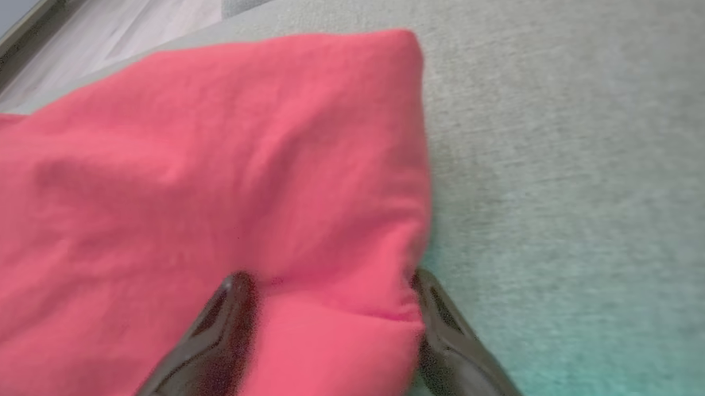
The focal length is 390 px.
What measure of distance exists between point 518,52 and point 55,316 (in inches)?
6.42

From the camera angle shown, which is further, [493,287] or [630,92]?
[630,92]

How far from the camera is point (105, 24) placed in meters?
1.949

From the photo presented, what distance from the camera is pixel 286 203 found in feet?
0.306

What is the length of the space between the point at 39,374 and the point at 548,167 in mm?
141

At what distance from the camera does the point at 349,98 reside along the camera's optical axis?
0.310 feet

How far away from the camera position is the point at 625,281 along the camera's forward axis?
0.286 ft

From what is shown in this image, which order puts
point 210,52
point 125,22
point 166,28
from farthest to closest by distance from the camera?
point 125,22, point 166,28, point 210,52

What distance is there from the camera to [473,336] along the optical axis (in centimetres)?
7.8

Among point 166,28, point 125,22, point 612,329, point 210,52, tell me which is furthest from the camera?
point 125,22

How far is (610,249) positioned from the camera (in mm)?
92

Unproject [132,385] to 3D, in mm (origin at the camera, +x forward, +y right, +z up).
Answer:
(86, -53, -45)

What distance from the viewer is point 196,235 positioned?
0.095 meters

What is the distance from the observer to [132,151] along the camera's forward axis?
98 millimetres

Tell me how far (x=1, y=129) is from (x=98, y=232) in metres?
0.071

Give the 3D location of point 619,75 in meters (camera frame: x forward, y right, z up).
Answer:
(0.125, 0.079, 0.036)

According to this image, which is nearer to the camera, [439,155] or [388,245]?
[388,245]

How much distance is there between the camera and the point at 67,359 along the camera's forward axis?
0.277ft

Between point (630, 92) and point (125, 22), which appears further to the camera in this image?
point (125, 22)

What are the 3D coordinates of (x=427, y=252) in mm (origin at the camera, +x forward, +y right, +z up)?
(105, 20, -15)

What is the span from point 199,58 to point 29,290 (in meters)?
0.075

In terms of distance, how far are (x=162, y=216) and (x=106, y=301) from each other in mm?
26

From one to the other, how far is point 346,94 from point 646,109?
0.083m
